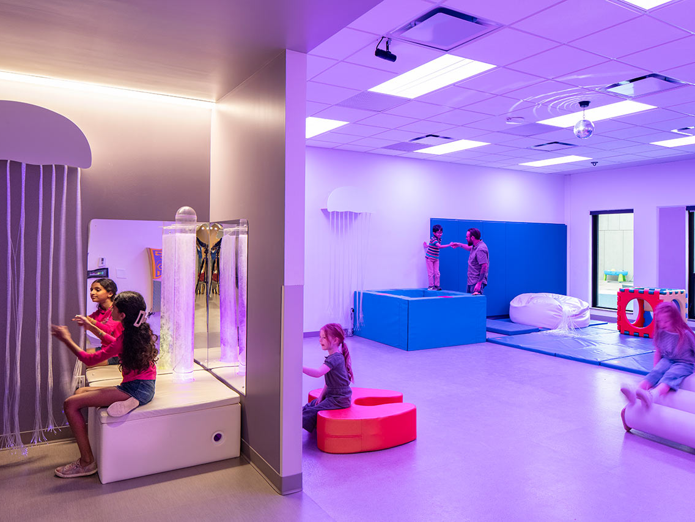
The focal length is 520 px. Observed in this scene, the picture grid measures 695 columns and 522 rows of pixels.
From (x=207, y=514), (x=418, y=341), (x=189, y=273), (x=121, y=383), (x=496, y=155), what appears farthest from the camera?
(x=496, y=155)

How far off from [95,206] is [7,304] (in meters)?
0.94

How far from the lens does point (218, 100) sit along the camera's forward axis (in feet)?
14.3

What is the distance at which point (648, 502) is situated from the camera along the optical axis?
316cm

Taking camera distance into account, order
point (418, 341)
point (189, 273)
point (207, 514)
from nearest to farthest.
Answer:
point (207, 514) → point (189, 273) → point (418, 341)

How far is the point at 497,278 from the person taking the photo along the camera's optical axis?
10556mm

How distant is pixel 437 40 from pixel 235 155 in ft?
6.25

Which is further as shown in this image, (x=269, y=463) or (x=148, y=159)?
(x=148, y=159)

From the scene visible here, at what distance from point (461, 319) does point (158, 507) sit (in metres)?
6.00

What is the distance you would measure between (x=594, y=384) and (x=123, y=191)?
524 centimetres

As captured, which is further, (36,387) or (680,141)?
(680,141)

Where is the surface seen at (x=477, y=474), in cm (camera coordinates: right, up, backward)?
(88, -144, -352)

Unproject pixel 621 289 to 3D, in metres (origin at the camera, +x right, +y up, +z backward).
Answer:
(4.78, -0.49, -9.07)

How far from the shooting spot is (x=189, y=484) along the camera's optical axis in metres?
3.30

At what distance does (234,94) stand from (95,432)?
2599 millimetres

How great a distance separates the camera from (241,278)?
12.7 ft

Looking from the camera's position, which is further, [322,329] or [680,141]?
[680,141]

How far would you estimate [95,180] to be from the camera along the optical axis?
13.4ft

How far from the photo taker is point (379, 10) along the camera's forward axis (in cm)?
369

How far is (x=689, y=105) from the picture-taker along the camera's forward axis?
20.0ft

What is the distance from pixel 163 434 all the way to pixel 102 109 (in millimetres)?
2519

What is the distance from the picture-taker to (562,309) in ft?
30.4

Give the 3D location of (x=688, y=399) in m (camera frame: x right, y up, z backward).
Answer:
(2.68, -1.09, -4.09)
